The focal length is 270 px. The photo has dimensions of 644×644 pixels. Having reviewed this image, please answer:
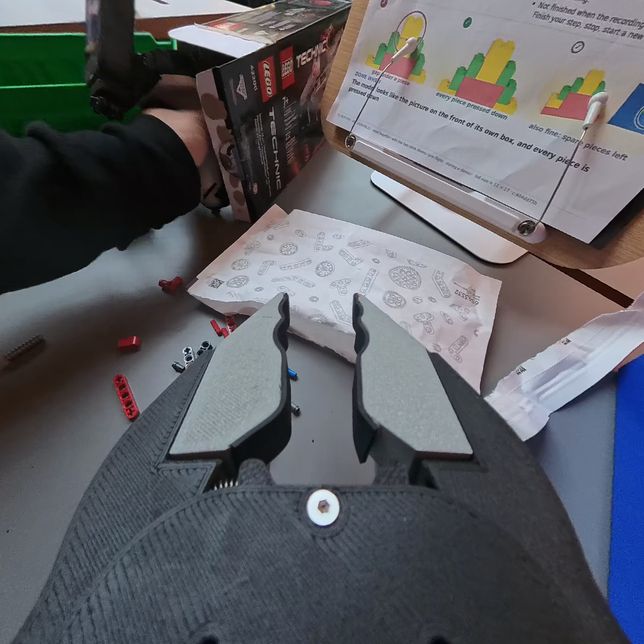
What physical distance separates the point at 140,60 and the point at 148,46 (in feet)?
0.92

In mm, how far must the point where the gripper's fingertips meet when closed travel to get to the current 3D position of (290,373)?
87

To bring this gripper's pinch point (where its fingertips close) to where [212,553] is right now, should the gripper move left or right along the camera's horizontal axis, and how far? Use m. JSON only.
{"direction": "left", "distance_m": 0.017}

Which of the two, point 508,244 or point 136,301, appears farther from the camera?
point 508,244

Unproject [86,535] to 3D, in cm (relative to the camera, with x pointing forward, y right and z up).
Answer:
(4.9, -4.3, -3.9)

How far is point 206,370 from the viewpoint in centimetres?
8.5

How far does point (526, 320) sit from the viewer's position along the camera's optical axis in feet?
0.85

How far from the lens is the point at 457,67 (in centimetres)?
23.4

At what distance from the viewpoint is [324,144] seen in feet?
1.46

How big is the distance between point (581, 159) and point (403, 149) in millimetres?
139

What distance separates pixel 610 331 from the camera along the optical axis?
22.9cm

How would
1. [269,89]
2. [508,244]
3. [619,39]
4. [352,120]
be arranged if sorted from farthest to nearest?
[508,244] → [352,120] → [269,89] → [619,39]

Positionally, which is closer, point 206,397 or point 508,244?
point 206,397

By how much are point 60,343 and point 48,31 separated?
2.198 feet

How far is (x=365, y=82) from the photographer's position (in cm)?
27.9

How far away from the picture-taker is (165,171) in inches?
9.05

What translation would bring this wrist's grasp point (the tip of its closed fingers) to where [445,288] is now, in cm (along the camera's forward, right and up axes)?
(9.5, 11.4, 1.7)

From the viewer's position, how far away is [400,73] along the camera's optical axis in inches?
10.24

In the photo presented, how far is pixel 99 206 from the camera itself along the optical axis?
0.20 meters

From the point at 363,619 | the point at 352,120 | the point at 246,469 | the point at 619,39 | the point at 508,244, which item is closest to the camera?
the point at 363,619

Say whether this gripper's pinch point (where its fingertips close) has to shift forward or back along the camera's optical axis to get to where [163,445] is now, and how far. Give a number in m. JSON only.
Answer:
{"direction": "back", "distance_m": 0.089}

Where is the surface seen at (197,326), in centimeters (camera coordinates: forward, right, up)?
(24.1, -11.2, -0.4)

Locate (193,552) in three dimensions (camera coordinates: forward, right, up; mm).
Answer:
(44, -21, -38)

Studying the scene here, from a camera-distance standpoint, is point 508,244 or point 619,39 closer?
point 619,39

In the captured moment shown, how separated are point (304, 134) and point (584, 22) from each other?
0.911ft

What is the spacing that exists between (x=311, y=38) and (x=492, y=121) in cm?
23.4

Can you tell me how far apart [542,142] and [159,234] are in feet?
1.22
